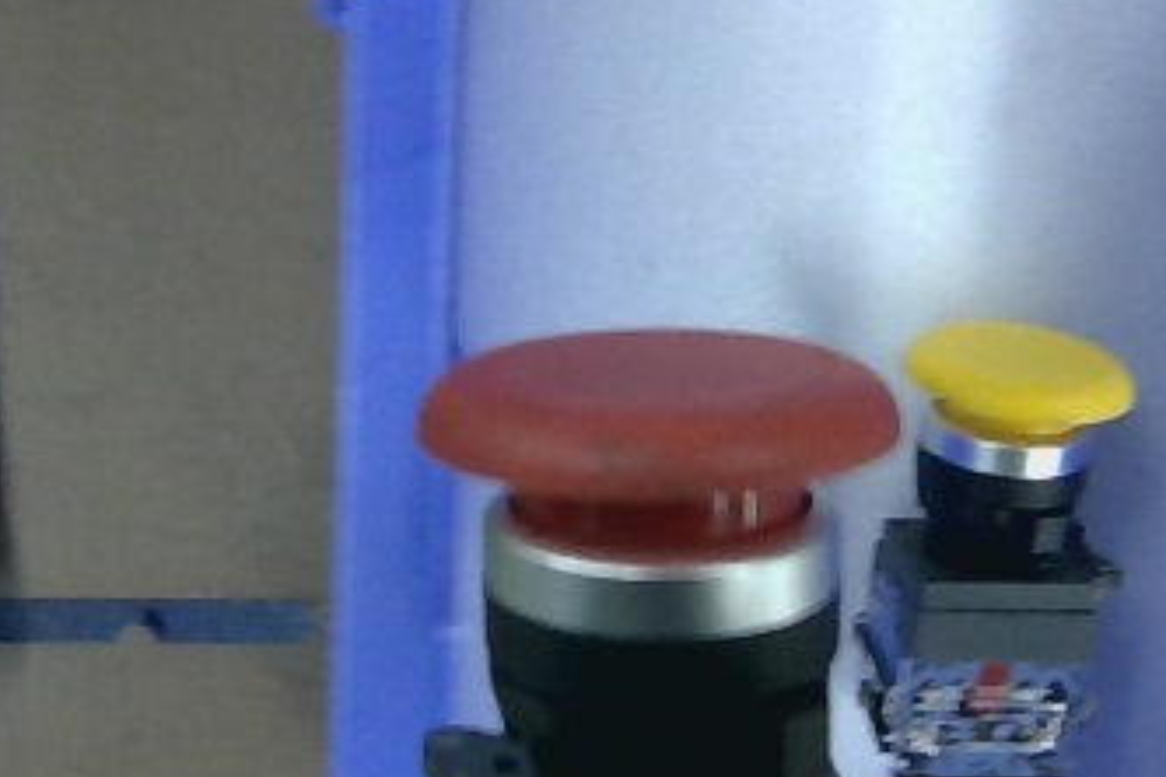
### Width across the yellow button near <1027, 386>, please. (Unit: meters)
0.036 meters or so.

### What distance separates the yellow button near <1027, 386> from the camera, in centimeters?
Its depth is about 27.3 centimeters.

